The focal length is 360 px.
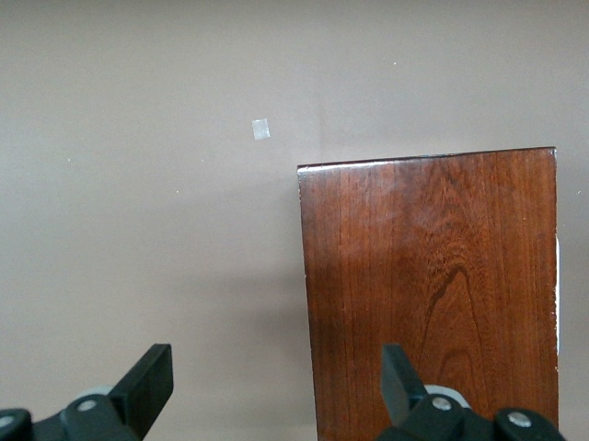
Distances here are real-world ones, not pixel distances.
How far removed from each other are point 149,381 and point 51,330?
60.7 cm

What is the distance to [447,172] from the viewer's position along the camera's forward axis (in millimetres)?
352

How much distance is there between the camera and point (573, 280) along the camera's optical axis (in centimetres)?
56.9

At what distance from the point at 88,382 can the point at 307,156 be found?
53.5 centimetres

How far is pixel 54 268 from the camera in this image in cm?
59.0

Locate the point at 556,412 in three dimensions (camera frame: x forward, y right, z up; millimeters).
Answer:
(373, 273, -199)

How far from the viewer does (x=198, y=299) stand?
1.929 feet

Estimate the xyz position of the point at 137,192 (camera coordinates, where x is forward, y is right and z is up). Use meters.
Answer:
(0.575, -0.259, 0.052)

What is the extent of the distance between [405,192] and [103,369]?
1.896ft

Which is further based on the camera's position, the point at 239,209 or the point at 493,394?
the point at 239,209

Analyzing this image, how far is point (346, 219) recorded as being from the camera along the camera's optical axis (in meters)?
0.359

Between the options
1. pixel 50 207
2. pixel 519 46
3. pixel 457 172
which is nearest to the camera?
pixel 457 172

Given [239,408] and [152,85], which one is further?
[239,408]

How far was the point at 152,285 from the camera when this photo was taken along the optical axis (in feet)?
1.931

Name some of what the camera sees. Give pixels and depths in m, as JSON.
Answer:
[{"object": "box", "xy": [433, 294], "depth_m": 0.364}]

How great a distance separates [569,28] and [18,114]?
2.836 ft

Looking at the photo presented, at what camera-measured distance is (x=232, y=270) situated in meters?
0.582

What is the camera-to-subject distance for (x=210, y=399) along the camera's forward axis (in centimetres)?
60.4
